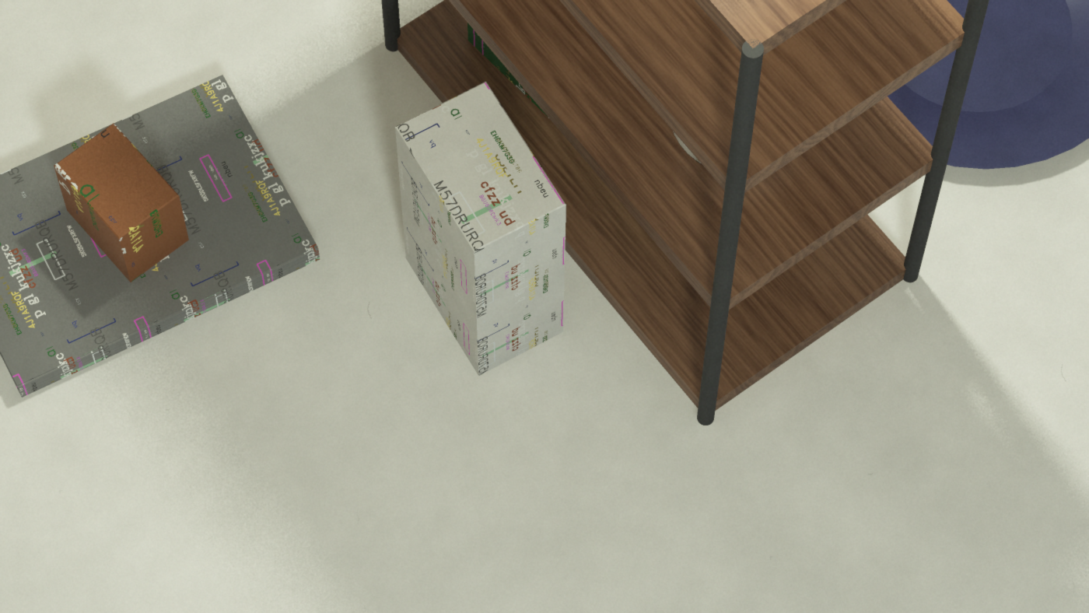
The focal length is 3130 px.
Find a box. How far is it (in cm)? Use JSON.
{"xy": [121, 202], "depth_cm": 196.7}
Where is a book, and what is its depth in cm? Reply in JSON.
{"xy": [87, 292], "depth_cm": 201.1}
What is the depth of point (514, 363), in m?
2.01
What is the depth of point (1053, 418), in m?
2.00
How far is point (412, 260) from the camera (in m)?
2.02
